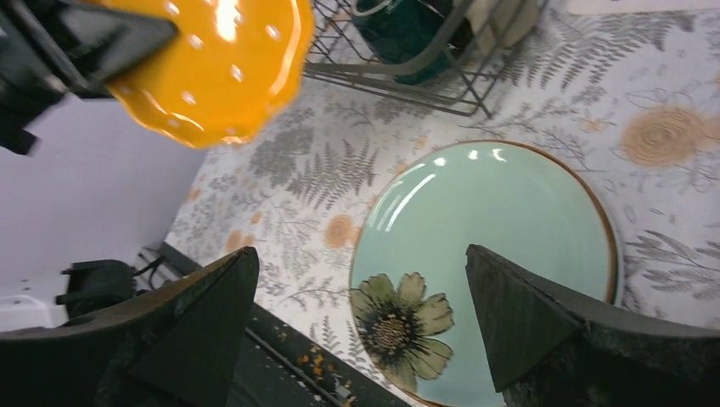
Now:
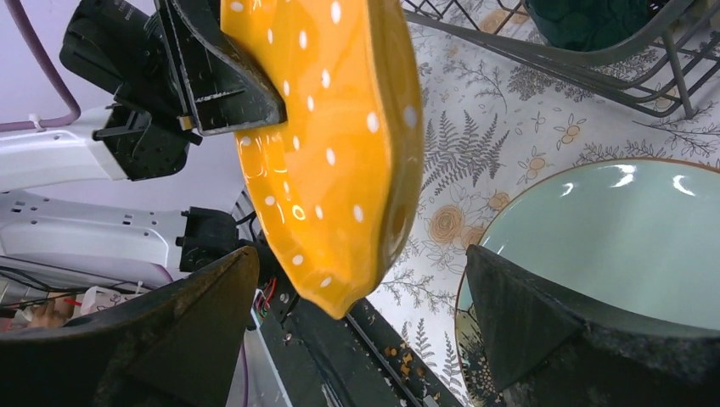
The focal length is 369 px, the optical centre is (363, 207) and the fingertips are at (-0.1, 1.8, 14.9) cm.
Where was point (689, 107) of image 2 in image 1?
[487, 110]
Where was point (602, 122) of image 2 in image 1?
[440, 130]
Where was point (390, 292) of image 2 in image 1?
[297, 302]
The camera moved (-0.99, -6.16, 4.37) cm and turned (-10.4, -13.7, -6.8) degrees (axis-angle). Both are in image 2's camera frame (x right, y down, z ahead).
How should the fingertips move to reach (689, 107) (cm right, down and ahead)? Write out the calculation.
In image 1: (487, 110)
Lens distortion: small
Corrected for the turn = (487, 110) rotated by (10.4, 13.7, 6.8) degrees = (628, 40)
Disparity in y = 40 - 107 = -67 px
Pixels from centre = 40 - 207 = -167 px
Depth = (focal length · move down - pixels from centre · move ahead) / disparity = (369 · (-6.16) - (-167) · 4.37) / (-67) = (-2273.04 - (-729.79)) / (-67) = -1543.25 / (-67) = 23.0 cm
Right of the camera ≈ 20.7 cm
Down from the camera ≈ -6.4 cm
Offset = (right, down, depth) - fingertips = (20.7, -6.4, 23.0) - (-0.1, 1.8, 14.9) = (20.8, -8.2, 8.1) cm
Between the fingers? no
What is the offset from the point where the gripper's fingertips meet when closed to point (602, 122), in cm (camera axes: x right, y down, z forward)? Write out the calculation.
In image 1: (440, 130)
Lens distortion: small
Corrected for the turn = (440, 130) rotated by (10.4, 13.7, 6.8) degrees = (561, 63)
Disparity in y = 63 - 122 = -59 px
Pixels from centre = 63 - 207 = -144 px
Depth = (focal length · move down - pixels from centre · move ahead) / disparity = (369 · (-6.16) - (-144) · 4.37) / (-59) = (-2273.04 - (-629.28)) / (-59) = -1643.76 / (-59) = 27.9 cm
Right of the camera ≈ 18.4 cm
Down from the camera ≈ -6.5 cm
Offset = (right, down, depth) - fingertips = (18.4, -6.5, 27.9) - (-0.1, 1.8, 14.9) = (18.5, -8.3, 13.0) cm
Between the fingers? no
